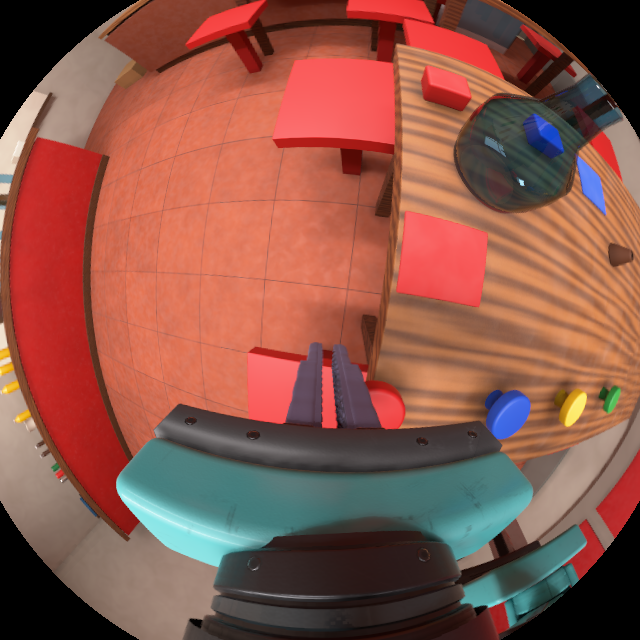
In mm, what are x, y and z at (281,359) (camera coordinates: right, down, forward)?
(-91, 94, 515)

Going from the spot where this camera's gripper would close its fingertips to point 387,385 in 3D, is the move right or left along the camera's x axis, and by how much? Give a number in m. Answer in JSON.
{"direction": "right", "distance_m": 0.050}

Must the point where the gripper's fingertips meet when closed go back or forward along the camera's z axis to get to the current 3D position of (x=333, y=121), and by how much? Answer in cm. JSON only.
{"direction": "forward", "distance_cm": 17.5}

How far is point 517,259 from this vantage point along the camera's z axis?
0.163 metres

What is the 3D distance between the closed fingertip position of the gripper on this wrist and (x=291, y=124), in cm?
55.4

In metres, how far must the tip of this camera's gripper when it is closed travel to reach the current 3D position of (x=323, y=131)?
0.513

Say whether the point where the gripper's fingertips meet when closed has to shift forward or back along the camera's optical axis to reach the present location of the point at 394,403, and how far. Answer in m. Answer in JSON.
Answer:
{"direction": "back", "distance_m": 0.042}

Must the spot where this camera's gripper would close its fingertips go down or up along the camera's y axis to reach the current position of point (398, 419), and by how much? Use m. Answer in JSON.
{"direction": "down", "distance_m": 0.051}

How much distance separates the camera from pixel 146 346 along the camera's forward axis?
1.202 metres

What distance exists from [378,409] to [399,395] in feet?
0.069

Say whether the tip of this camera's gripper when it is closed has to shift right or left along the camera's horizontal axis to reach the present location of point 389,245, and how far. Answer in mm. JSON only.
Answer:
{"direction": "right", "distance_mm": 67}

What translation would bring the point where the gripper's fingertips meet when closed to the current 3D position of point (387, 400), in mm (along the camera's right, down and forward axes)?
(48, 31, -41)

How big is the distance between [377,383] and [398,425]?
0.143 feet

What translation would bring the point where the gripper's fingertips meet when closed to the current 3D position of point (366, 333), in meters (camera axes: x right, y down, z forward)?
(0.142, 0.010, 0.490)

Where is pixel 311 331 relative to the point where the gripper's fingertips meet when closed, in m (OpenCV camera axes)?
(-0.045, 0.020, 0.809)

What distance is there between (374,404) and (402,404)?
0.024m

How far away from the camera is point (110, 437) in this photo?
1.400m

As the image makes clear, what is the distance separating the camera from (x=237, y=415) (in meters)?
1.185

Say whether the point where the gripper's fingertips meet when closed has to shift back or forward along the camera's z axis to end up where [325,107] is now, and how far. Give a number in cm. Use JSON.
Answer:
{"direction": "forward", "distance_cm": 16.6}

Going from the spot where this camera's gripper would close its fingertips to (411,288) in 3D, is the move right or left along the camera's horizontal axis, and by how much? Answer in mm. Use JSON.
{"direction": "right", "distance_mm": 75}
